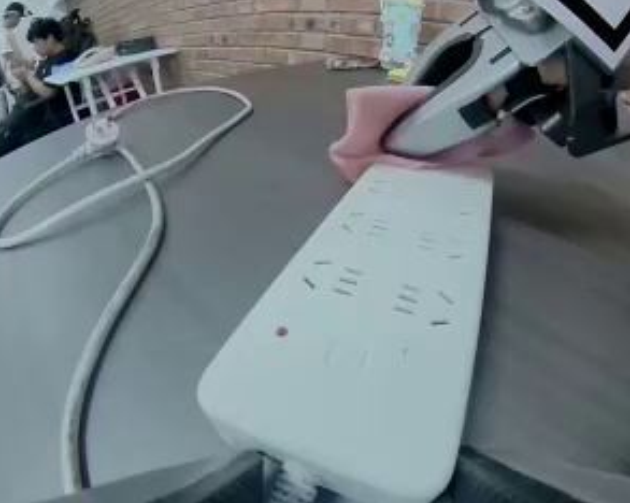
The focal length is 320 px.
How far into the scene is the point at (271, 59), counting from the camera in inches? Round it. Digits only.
46
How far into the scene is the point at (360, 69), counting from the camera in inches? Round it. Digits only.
28
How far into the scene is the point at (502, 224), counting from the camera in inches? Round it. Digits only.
8
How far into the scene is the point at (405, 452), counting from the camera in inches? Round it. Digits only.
3
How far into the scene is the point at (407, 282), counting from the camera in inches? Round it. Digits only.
5
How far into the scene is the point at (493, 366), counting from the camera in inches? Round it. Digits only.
5
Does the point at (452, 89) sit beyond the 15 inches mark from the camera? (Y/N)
N
